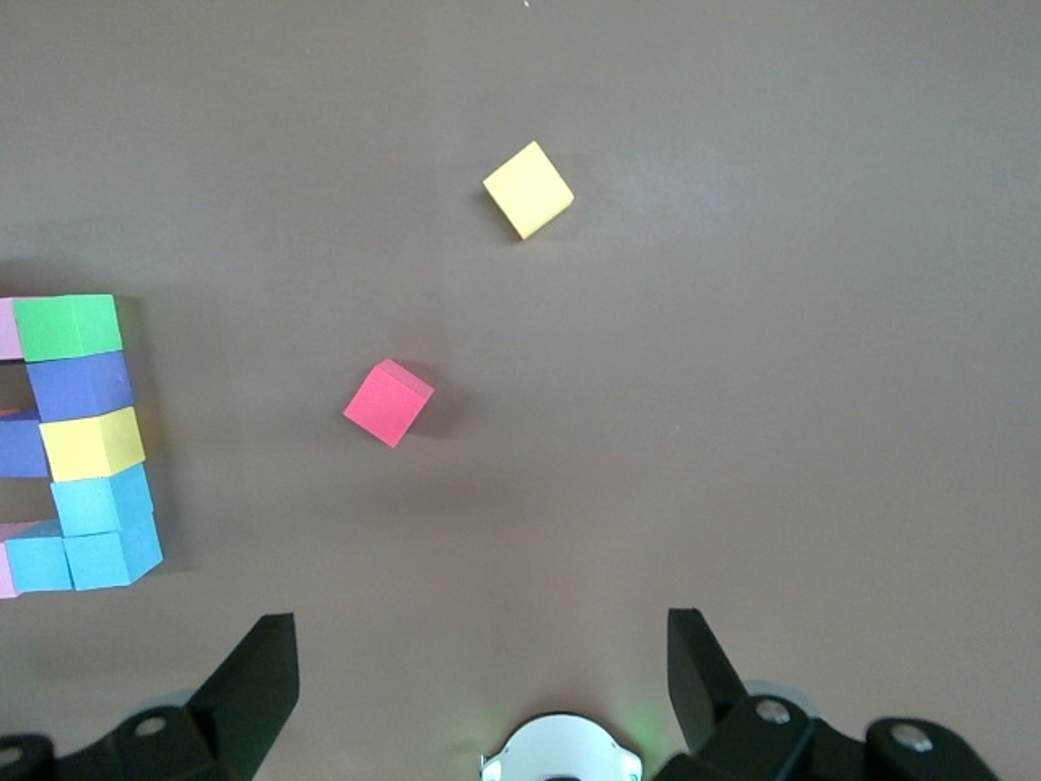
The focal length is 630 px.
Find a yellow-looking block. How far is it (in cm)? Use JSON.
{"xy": [529, 191], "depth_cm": 58.1}
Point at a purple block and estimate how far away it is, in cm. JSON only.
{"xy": [88, 386], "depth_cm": 61.9}
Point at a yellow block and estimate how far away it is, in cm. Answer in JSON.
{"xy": [100, 446], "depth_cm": 62.9}
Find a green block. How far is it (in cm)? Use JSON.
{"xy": [62, 326], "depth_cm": 60.3}
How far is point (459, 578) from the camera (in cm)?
71.1
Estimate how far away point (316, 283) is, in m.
0.66
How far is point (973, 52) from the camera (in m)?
0.61
